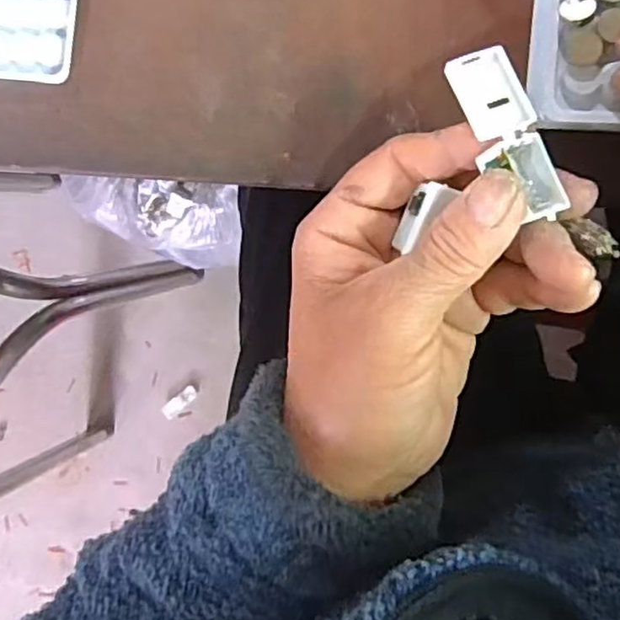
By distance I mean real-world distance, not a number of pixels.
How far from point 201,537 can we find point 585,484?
0.18 meters

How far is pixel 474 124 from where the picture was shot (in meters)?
0.20

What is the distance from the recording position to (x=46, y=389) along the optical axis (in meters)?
1.04

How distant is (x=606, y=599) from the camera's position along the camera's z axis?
0.25 m

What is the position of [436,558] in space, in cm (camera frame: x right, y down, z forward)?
(3.4, 6.6, 20.0)

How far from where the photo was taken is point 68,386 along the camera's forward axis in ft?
3.41

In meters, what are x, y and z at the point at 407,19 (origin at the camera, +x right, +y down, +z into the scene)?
(0.039, -0.116, 0.253)

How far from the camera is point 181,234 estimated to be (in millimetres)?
741

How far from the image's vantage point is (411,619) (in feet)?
0.62

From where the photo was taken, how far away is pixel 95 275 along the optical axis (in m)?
0.79

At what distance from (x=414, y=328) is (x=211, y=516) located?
0.324 feet

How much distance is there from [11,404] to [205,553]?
902 mm

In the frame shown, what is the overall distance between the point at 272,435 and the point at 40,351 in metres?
0.87

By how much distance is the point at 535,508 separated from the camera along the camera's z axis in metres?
0.33

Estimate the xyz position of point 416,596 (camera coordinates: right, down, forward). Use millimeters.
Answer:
(27, 72, 190)

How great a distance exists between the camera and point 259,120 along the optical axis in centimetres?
25.9

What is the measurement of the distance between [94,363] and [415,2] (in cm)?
88.2

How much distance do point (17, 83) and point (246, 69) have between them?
0.317 feet
